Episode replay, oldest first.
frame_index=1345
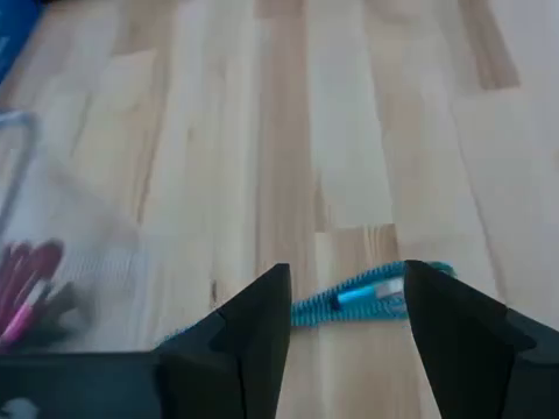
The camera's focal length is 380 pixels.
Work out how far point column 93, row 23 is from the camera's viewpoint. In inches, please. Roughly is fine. 14
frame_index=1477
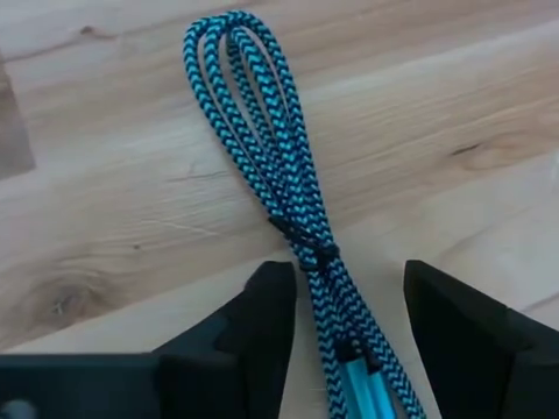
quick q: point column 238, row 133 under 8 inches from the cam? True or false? True.
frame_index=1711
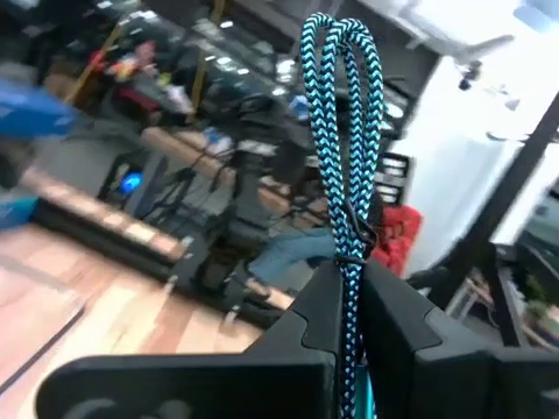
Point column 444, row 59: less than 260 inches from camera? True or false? True.
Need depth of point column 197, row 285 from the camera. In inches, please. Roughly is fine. 24
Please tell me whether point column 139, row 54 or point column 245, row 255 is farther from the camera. point column 139, row 54
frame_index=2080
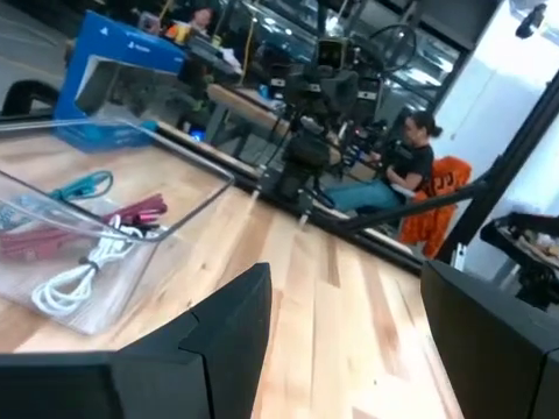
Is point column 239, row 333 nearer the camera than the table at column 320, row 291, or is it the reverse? point column 239, row 333
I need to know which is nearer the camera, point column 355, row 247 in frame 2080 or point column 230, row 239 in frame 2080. point column 230, row 239 in frame 2080
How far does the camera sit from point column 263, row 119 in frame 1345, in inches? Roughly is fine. 10
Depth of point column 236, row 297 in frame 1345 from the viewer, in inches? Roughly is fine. 3
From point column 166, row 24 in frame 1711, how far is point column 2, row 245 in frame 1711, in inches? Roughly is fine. 157
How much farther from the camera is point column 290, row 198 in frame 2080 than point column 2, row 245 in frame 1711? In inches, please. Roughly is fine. 10
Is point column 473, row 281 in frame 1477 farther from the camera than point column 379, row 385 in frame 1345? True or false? False.
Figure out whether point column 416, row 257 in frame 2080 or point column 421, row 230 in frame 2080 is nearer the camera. point column 416, row 257 in frame 2080
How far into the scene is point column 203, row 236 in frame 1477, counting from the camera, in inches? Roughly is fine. 4
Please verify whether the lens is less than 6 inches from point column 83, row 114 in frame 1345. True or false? False.
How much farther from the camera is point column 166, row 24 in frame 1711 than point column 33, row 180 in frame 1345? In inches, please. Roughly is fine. 143
